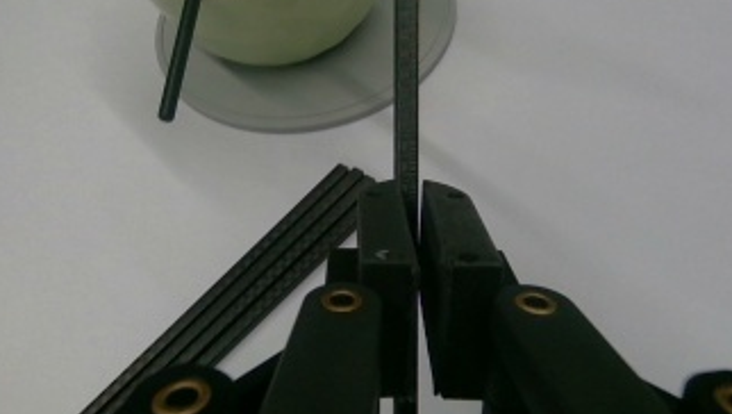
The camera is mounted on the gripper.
Prompt: Where along the depth axis is the black rod seen at (405, 60), counting from the camera? No need to be exact. Tell me briefly.
Response: 115 mm from the camera.

Prompt: What's the distance from my viewpoint to point (614, 58)? No need to be exact. Tell me briefly.
Response: 234 mm from the camera.

Prompt: Find out if point (664, 192) is farther than 390 mm from the camera
(Y/N)
Response: N

Prompt: How much distance separates the camera from point (17, 337)? No need to be exact. Tell me briefly.
Response: Looks like 192 mm.

